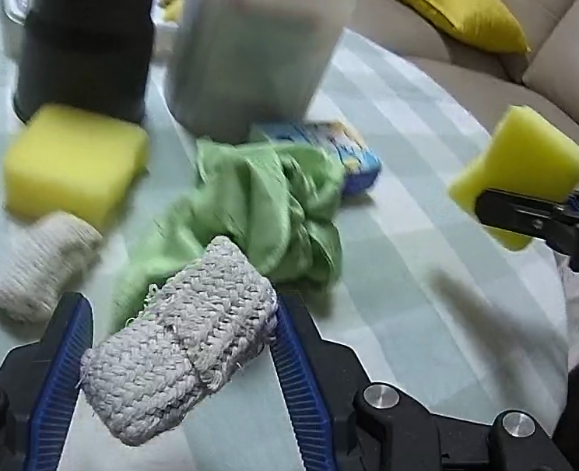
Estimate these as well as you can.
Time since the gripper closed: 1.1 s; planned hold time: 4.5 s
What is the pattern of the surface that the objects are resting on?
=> It has a pale checked pattern, like a tablecloth.
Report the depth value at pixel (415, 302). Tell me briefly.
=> Around 26.7 cm.
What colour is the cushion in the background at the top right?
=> The cushion is yellow.
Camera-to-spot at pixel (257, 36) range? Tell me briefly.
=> 25.4 cm.
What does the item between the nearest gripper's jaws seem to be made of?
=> Woven or knitted fabric
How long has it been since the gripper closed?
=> 1.1 s
